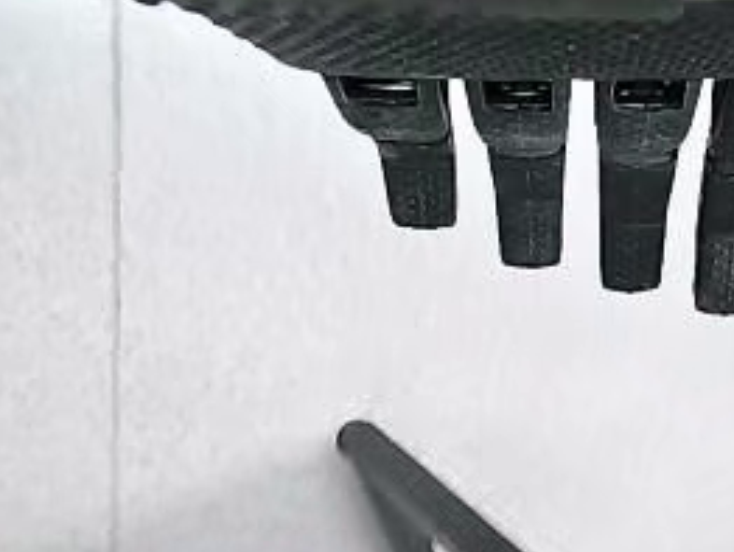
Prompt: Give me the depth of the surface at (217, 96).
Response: 59.0 centimeters

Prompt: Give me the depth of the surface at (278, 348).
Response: 64.3 centimeters

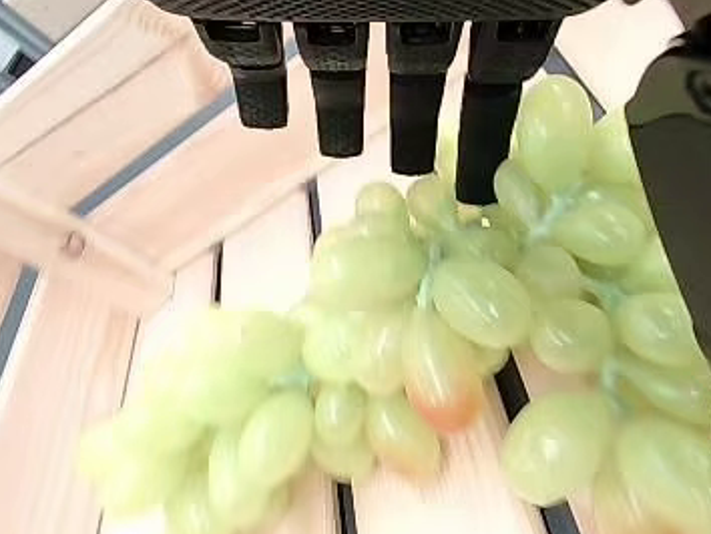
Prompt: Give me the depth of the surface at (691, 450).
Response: 13.4 centimeters

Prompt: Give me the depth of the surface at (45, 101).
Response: 27.3 centimeters

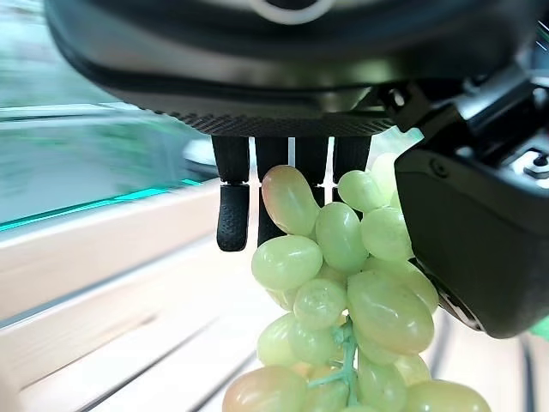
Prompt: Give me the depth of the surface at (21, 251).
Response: 22.5 centimeters

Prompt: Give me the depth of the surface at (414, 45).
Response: 4.9 centimeters

